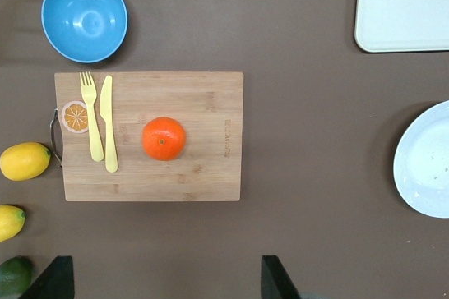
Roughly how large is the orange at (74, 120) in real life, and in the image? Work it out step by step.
Physical size ≈ 5.5 cm
Opposite edges: (74, 101), (74, 132)
Size in the image = 132 - 101 = 31 px
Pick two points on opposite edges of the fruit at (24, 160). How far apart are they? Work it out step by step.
Physical size ≈ 6.1 cm
Opposite edges: (21, 144), (29, 178)
Size in the image = √((29 - 21)² + (178 - 144)²) = 35 px
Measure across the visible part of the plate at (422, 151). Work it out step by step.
Physical size ≈ 18.4 cm
Opposite edges: (421, 115), (421, 212)
Size in the image = 212 - 115 = 97 px
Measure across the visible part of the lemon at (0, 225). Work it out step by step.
Physical size ≈ 6.5 cm
Opposite edges: (0, 204), (0, 241)
Size in the image = 241 - 204 = 37 px
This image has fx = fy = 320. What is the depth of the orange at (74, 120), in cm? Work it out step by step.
Distance = focal length · physical size / size in the image = 320 · 5.5 / 31 = 56.8 cm
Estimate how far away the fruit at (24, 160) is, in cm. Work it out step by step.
Distance = focal length · physical size / size in the image = 320 · 6.1 / 35 = 55.8 cm
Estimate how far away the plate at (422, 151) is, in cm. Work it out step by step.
Distance = focal length · physical size / size in the image = 320 · 18.4 / 97 = 60.7 cm
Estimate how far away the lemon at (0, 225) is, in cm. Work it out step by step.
Distance = focal length · physical size / size in the image = 320 · 6.5 / 37 = 56.2 cm
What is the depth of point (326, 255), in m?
0.634
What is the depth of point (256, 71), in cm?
56.2
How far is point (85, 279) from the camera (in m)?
0.643
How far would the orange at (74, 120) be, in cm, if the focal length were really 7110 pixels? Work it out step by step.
Distance = focal length · physical size / size in the image = 7110 · 5.5 / 31 = 1261.5 cm
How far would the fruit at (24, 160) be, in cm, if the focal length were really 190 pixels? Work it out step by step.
Distance = focal length · physical size / size in the image = 190 · 6.1 / 35 = 33.1 cm
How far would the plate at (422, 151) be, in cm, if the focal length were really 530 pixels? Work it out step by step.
Distance = focal length · physical size / size in the image = 530 · 18.4 / 97 = 100.5 cm
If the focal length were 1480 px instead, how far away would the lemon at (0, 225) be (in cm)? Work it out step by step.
Distance = focal length · physical size / size in the image = 1480 · 6.5 / 37 = 260.0 cm
